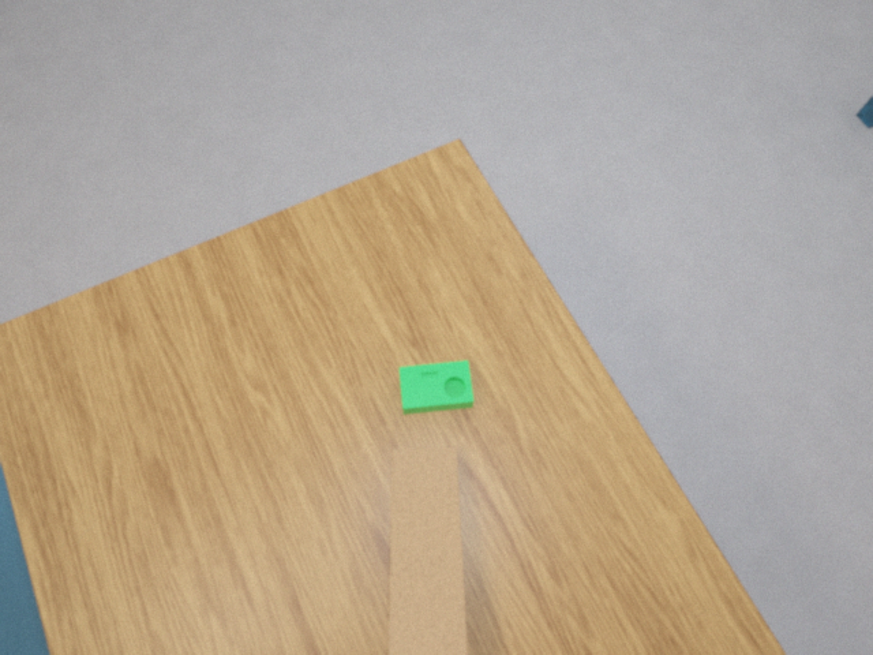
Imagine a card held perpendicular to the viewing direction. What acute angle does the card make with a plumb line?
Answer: About 67 deg
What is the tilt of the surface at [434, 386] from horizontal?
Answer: About 0 deg
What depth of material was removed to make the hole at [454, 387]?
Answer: About 0.4 inches
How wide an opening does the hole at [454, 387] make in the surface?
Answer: About 0.8 inches
